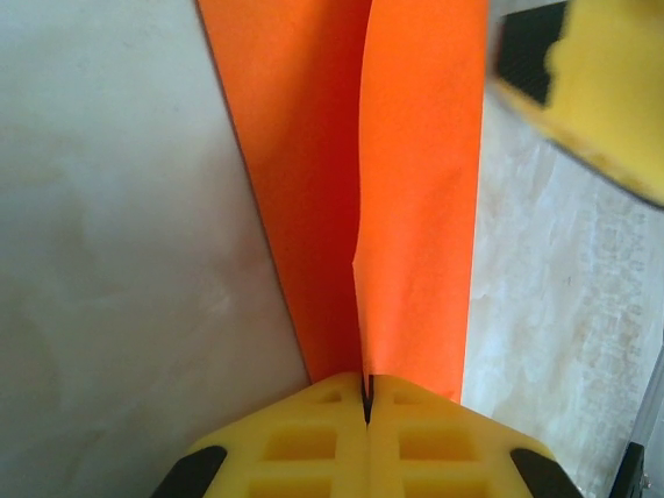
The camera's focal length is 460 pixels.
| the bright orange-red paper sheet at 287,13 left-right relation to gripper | Left |
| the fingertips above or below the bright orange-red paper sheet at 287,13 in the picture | Below |
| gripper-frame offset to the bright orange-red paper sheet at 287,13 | Left: 1.4 cm, up: 7.1 cm, forward: 1.4 cm |
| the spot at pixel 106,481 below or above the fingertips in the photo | Below |
